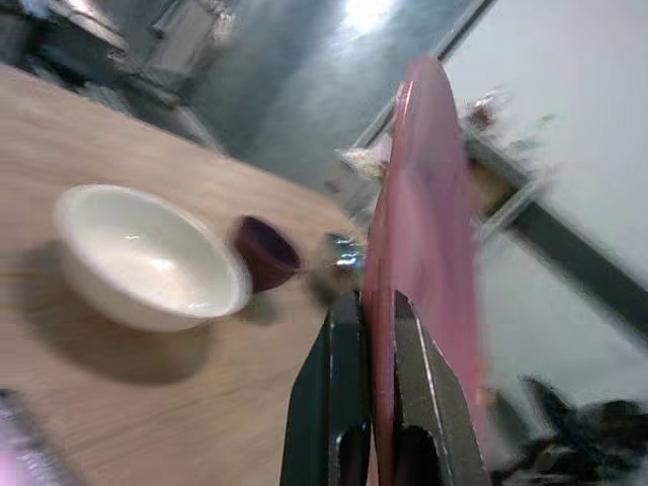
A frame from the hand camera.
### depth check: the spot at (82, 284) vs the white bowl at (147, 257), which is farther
The white bowl at (147, 257)

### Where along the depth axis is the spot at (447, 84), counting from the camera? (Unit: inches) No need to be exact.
6 inches

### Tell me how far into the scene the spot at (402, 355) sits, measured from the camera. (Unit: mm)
76 millimeters

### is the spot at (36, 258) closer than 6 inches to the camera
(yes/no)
No

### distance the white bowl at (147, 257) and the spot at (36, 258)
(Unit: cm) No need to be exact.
9 centimeters

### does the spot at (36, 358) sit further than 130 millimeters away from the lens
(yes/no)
Yes

